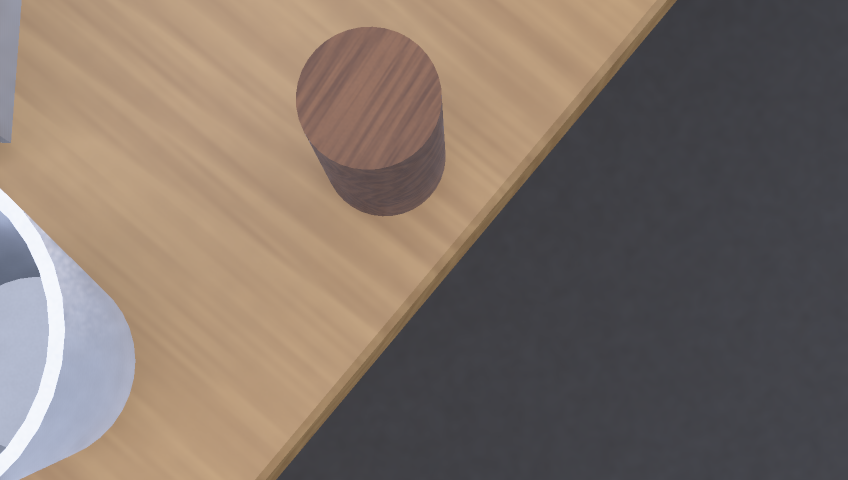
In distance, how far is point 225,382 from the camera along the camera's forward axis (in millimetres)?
377

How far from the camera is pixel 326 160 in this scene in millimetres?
323

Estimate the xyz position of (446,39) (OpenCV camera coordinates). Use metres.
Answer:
(0.006, -0.054, 0.388)

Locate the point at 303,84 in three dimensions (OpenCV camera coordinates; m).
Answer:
(-0.027, -0.034, 0.318)

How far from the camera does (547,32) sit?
1.272ft

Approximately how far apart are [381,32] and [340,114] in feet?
0.067

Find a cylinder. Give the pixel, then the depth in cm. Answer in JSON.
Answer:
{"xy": [374, 119], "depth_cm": 31.7}

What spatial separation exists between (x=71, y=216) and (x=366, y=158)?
0.352ft

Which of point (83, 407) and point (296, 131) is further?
point (296, 131)

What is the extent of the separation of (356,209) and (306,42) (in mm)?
48

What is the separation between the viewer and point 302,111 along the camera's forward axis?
0.317 meters

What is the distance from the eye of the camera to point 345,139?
0.316 meters

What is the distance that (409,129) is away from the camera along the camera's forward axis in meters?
0.316

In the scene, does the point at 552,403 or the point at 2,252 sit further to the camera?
the point at 552,403

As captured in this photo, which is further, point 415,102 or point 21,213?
point 415,102

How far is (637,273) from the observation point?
46.47 inches

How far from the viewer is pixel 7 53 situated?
382 millimetres

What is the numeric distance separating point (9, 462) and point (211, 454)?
109 mm
